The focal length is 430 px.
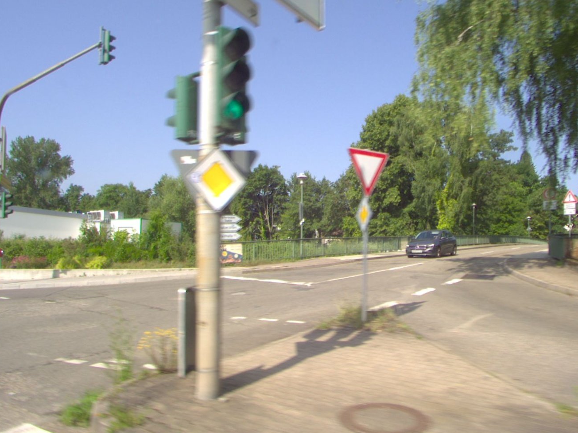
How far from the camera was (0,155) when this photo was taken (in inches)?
622

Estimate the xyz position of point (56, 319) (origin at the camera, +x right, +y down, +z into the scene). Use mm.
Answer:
(-4615, 1975, 8847)

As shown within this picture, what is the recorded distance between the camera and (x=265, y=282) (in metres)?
13.7

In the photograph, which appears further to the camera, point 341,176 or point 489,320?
point 341,176

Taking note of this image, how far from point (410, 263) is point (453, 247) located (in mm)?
6258

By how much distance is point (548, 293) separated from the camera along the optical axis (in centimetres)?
1044

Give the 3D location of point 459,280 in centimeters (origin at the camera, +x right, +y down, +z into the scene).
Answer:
(540, 194, 1333)

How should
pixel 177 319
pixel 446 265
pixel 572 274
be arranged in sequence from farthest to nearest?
pixel 446 265
pixel 572 274
pixel 177 319

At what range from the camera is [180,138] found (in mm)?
4137

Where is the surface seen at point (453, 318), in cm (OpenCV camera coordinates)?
(300, 179, 768)

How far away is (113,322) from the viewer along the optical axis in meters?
8.26

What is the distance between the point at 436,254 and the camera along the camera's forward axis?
23075mm

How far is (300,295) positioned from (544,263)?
11.8 metres

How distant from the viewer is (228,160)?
4.01 metres

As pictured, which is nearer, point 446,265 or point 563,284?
point 563,284

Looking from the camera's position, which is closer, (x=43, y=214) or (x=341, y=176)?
(x=341, y=176)

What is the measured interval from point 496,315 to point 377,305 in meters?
2.36

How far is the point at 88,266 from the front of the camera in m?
17.9

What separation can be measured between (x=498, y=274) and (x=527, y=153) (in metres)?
4.50

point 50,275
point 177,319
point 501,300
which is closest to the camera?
point 177,319

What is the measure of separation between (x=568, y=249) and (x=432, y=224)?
3207 centimetres

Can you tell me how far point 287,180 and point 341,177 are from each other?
10.5 meters

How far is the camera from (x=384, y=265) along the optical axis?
19503 mm
